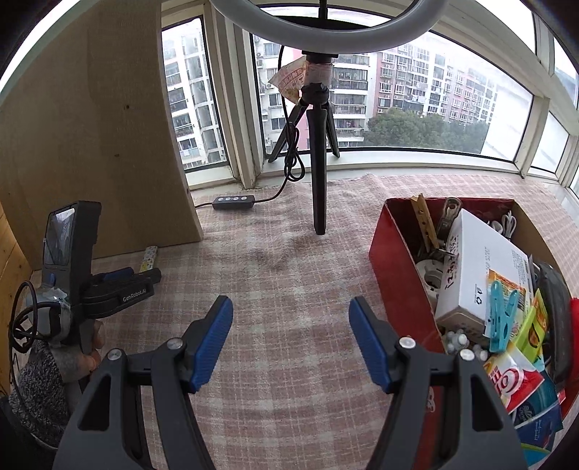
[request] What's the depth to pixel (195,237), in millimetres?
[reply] Close to 291 millimetres.
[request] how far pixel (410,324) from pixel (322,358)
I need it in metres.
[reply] Just about 0.088 metres.
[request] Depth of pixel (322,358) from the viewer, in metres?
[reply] Estimated at 0.190 metres.
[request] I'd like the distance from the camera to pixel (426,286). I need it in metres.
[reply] Approximately 0.178 metres.
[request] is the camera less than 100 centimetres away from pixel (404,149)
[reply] Yes.
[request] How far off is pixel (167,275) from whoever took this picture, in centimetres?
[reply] That's 26.1 centimetres.
